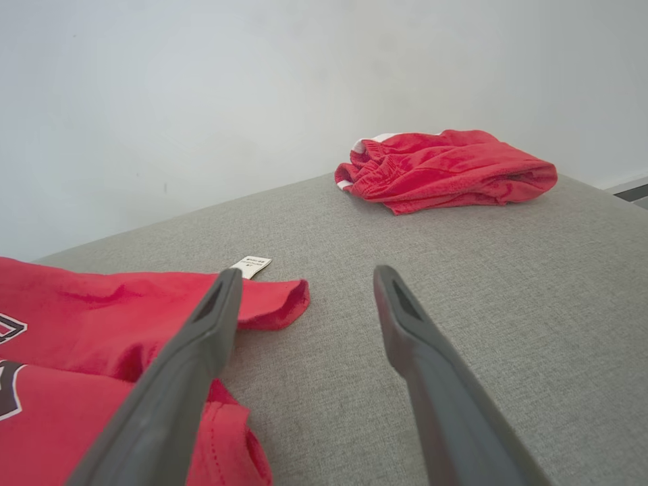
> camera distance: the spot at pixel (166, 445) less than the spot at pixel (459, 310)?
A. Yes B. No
A. Yes
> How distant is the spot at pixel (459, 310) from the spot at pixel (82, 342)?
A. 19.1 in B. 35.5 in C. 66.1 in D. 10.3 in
D. 10.3 in
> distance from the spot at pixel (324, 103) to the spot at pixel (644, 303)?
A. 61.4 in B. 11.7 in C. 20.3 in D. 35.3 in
C. 20.3 in
